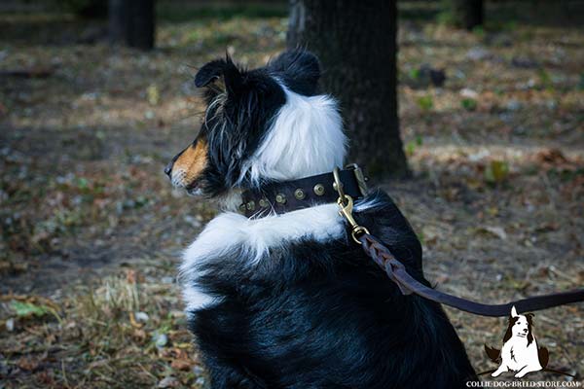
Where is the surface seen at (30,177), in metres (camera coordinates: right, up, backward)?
(-2.65, 0.17, -6.22)

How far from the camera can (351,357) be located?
6.96 feet

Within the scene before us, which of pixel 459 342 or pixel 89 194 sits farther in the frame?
pixel 89 194

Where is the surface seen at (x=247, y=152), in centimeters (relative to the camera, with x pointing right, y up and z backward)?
(-18, 17, -247)

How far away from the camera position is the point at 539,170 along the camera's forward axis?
6.12 metres

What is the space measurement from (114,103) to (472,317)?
6.84 metres

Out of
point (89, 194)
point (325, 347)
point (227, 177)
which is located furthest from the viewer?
point (89, 194)

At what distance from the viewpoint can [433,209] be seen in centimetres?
525

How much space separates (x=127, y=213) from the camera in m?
5.46

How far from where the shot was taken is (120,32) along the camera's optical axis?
1254 cm

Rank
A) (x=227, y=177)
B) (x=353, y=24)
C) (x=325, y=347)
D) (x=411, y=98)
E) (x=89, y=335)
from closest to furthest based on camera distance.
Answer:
(x=325, y=347)
(x=227, y=177)
(x=89, y=335)
(x=353, y=24)
(x=411, y=98)

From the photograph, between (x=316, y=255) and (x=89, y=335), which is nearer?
(x=316, y=255)

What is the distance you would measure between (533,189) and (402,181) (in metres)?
1.30

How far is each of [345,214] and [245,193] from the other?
466 millimetres

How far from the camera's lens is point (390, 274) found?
2074 millimetres

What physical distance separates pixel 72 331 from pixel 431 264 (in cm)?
248

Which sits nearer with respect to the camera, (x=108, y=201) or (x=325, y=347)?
(x=325, y=347)

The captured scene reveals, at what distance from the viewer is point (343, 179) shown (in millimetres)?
2449

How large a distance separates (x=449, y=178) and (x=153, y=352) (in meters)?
3.50

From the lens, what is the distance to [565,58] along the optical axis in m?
11.2

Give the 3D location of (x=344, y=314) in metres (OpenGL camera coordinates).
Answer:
(0.18, -0.42, -2.16)

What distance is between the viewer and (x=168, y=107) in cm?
895

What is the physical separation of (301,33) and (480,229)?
6.99ft
